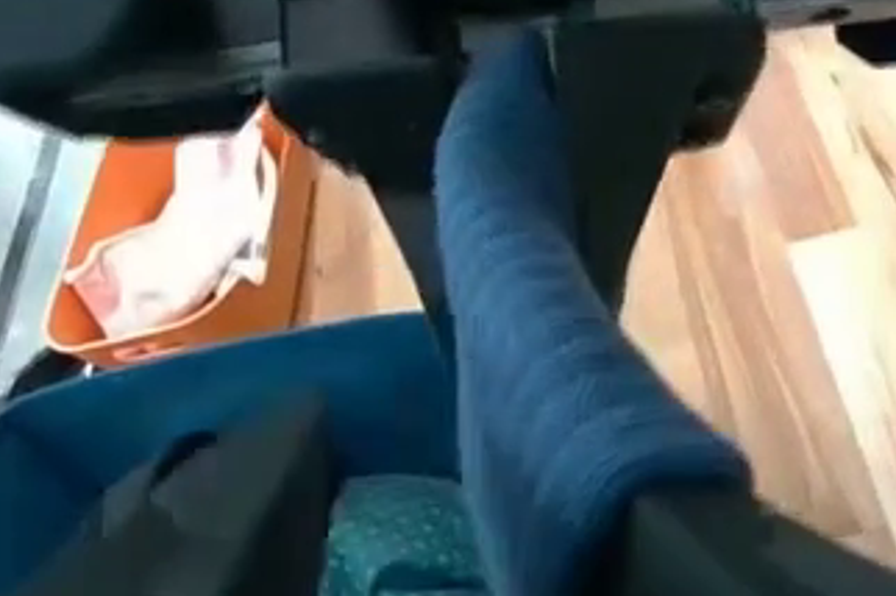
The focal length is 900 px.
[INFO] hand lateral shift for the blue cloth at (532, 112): Right: 1.6 centimetres.
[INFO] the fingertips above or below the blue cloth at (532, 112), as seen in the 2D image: Below.
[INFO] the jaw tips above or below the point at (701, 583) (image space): Above.
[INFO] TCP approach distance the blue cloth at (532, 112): 3.7 centimetres.
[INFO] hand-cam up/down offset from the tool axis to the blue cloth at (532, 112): Up: 3.4 centimetres.
